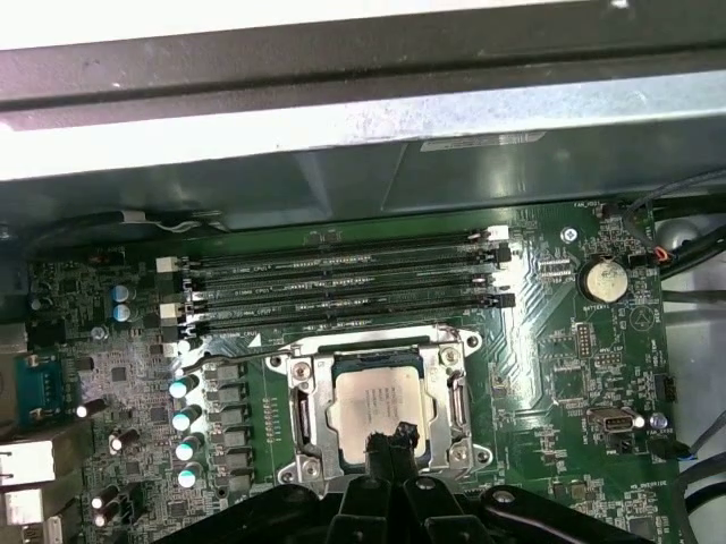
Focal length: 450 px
> Depth-wise, which is further back, the point at 634,56 or the cpu at pixel 377,399?
Seen from the camera, of the point at 634,56 and the cpu at pixel 377,399 the further one is the cpu at pixel 377,399.
> I want to know how far the point at 175,495 is from the metal-framed socket at pixel 304,411. Round it.
Straight-line distance, the point at 175,495 to the metal-framed socket at pixel 304,411: 3 inches.
> Tell me the distance from the viewpoint to the green motherboard at pixel 545,375. Round it.
In camera coordinates, the green motherboard at pixel 545,375 has a depth of 9 inches.
